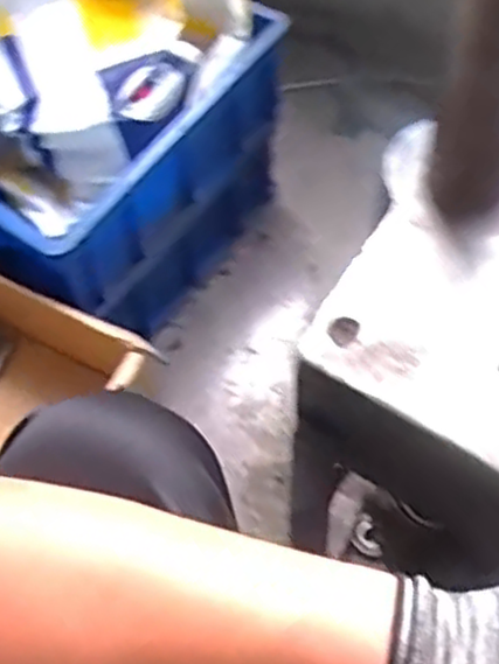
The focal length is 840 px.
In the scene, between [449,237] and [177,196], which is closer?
[449,237]

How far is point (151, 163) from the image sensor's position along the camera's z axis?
0.831 metres

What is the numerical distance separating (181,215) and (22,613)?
2.106ft

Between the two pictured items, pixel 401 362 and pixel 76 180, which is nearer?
pixel 401 362

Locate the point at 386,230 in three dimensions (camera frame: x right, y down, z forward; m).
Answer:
(0.096, -0.072, 0.587)

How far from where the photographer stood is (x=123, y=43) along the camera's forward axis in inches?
36.82

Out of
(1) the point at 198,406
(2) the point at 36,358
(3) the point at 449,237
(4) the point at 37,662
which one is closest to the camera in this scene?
(4) the point at 37,662

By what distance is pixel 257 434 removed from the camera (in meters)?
0.987

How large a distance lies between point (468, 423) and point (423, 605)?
0.180 metres

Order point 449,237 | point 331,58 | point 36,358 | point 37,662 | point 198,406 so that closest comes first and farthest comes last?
point 37,662 < point 449,237 < point 36,358 < point 198,406 < point 331,58

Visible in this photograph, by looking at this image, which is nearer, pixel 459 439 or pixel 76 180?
pixel 459 439

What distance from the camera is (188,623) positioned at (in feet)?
1.157

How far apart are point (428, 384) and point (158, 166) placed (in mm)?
423

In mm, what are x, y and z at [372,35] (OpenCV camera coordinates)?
(195, -469, 1279)

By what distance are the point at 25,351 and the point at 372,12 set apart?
0.765 metres

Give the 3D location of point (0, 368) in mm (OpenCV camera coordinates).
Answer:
(-264, 36, 892)

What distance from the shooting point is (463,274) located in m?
0.602

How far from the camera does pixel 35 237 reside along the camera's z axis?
0.802 m

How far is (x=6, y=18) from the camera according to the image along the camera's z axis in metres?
0.880

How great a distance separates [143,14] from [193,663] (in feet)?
2.596

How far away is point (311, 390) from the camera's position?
25.32 inches

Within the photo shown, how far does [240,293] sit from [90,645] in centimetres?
75.1

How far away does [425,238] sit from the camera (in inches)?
23.52
